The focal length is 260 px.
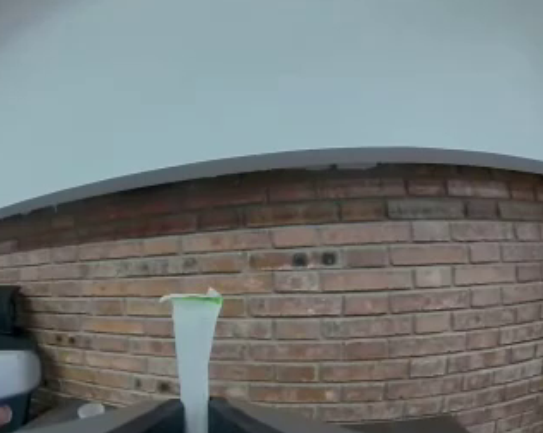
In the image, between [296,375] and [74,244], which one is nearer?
[296,375]

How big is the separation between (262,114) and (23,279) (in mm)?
941

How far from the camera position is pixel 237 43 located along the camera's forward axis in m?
0.616

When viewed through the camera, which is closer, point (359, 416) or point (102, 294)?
point (359, 416)

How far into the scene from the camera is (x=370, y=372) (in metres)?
0.591

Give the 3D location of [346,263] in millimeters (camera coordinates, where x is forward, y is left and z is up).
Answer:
(643, -184, -110)

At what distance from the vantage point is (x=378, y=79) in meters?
0.594

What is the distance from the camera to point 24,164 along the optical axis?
1.860 ft

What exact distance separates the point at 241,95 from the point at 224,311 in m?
0.517

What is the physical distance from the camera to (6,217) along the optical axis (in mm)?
675

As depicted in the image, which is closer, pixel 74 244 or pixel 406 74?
pixel 406 74

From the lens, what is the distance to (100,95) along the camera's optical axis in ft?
1.959

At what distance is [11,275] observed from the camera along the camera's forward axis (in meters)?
0.632

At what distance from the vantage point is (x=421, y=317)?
2.033 feet

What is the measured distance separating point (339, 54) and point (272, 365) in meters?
0.764

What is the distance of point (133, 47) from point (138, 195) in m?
0.427

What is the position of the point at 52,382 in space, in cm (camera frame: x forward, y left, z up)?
(55.6, 72.4, -54.8)

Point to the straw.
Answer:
[193, 396]
